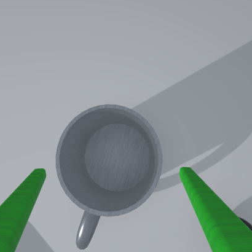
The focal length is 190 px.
Hey, is the hand aimed at the mug to within about 30 millimeters? (Y/N)
=> N.
Approach-axis distance from fingertips to the mug, please. (in millimeters) Roughly is fine.
=> About 88 millimeters.
